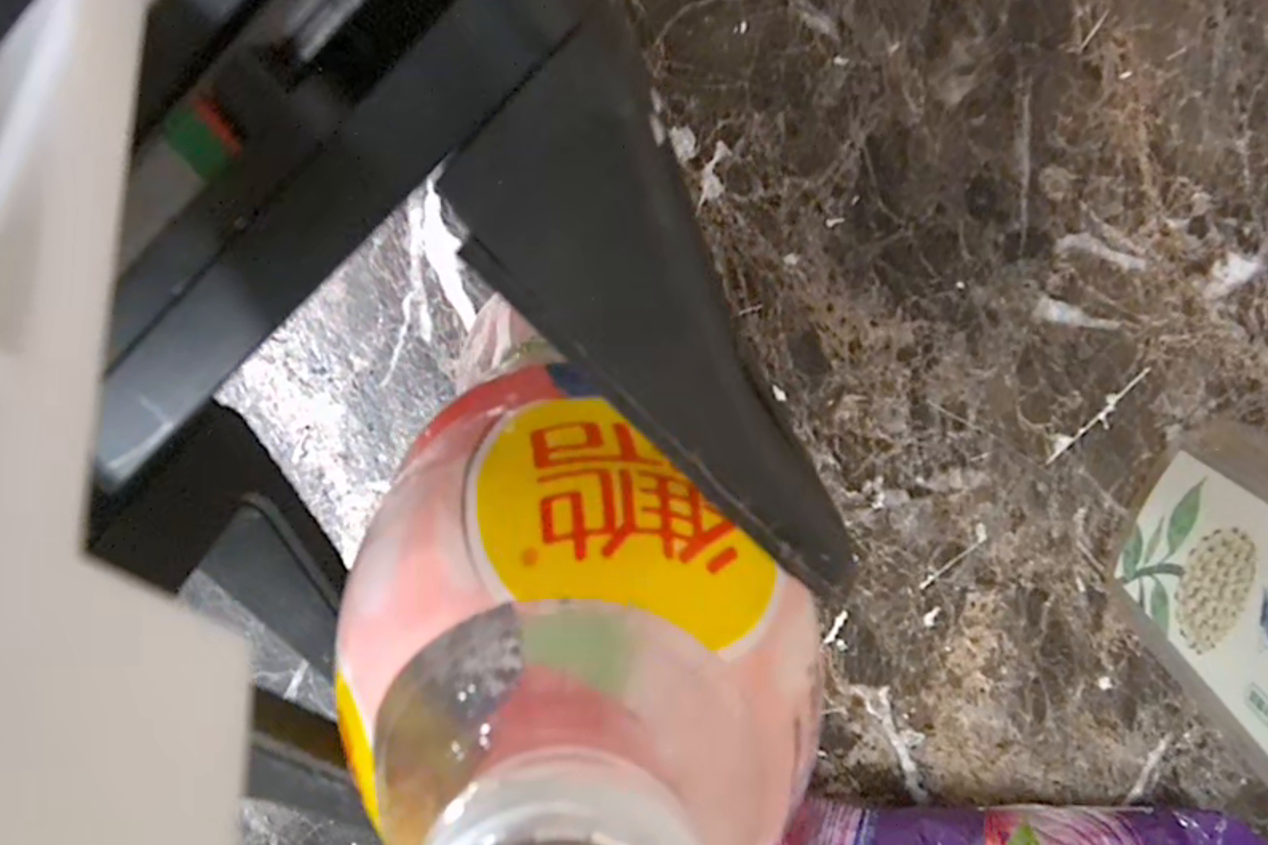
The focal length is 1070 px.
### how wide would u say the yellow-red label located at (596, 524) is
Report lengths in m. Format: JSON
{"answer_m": 0.021}

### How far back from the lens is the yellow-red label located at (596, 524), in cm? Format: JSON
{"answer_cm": 12.7}

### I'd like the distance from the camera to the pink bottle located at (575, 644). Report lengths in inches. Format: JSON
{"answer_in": 4.7}

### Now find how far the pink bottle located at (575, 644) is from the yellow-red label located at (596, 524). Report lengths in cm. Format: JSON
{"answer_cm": 1.4}

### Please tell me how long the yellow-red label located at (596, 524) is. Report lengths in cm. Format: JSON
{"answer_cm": 3.7}

